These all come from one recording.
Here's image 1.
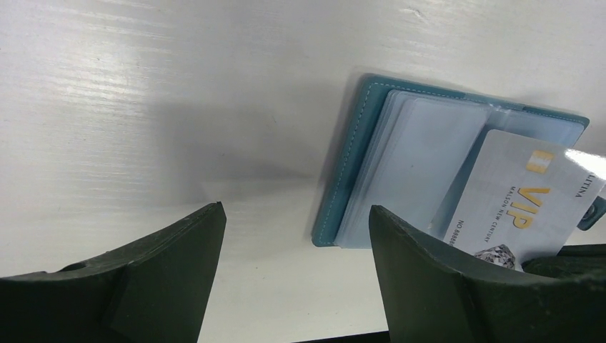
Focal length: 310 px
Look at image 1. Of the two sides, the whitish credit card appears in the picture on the right.
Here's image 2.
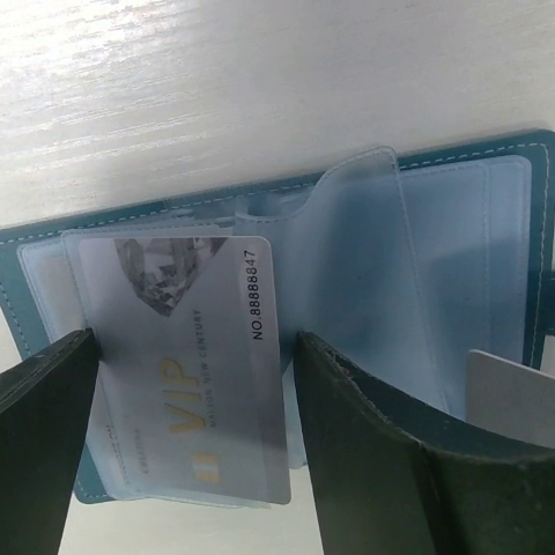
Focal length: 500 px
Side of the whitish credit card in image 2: left.
